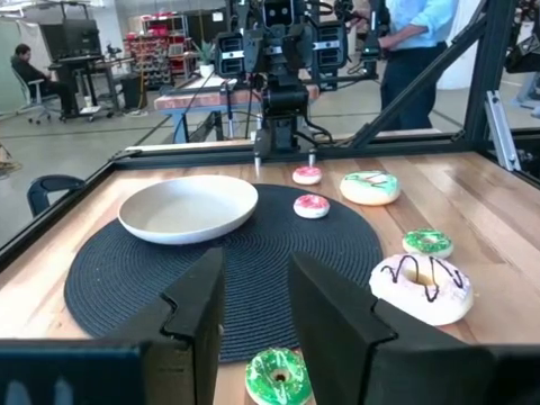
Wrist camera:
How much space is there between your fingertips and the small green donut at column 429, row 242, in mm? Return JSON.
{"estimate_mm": 358}
